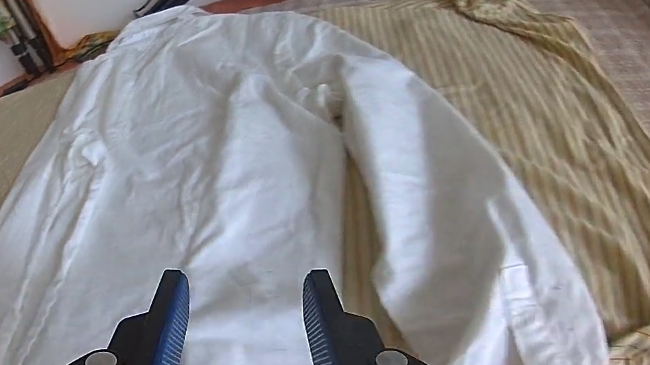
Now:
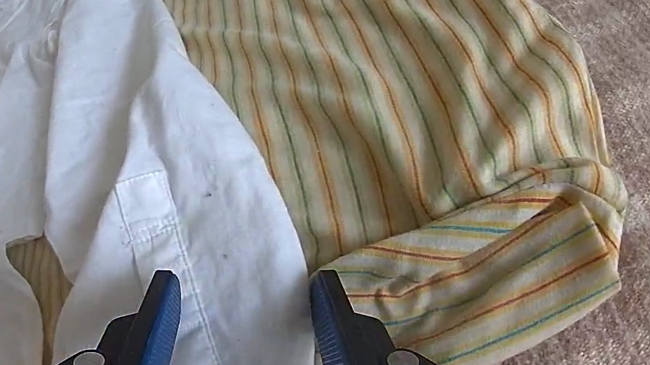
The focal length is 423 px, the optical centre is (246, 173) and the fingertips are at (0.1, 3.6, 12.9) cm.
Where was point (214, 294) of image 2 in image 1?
[565, 354]
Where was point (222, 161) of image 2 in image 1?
[564, 267]
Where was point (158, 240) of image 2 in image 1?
[527, 315]
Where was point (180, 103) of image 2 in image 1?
[532, 219]
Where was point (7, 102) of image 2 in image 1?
[249, 135]
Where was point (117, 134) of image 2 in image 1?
[443, 219]
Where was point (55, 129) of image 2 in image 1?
[384, 197]
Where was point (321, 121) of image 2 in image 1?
[598, 249]
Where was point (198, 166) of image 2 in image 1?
[550, 267]
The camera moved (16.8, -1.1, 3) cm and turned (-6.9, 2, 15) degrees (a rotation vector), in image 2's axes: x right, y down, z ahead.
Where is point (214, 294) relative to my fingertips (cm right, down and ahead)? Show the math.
In image 1: (565, 354)
Lens distortion: too large to triangulate
Depth ≈ 12.3 cm
Right of the camera = (x - centre x) · depth / focal length = (214 - 246) · 12.3 / 423 = -0.9 cm
Down from the camera = (y - centre y) · depth / focal length = (294 - 173) · 12.3 / 423 = 3.5 cm
From the fingertips = (right, down, depth) - fingertips = (-0.9, 3.5, 12.3) - (0.1, 3.6, 12.9) = (-1.0, -0.1, -0.6) cm
Would closing now pinch that exact spot? yes
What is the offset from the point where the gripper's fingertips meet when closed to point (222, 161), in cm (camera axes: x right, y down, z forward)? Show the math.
In image 1: (564, 267)
Lens distortion: too large to triangulate
Depth ≈ 14.6 cm
Right of the camera = (x - centre x) · depth / focal length = (222 - 246) · 14.6 / 423 = -0.8 cm
Down from the camera = (y - centre y) · depth / focal length = (161 - 173) · 14.6 / 423 = -0.4 cm
From the fingertips = (right, down, depth) - fingertips = (-0.8, -0.4, 14.6) - (0.1, 3.6, 12.9) = (-0.9, -4.0, 1.7) cm
Would closing now pinch that exact spot? no
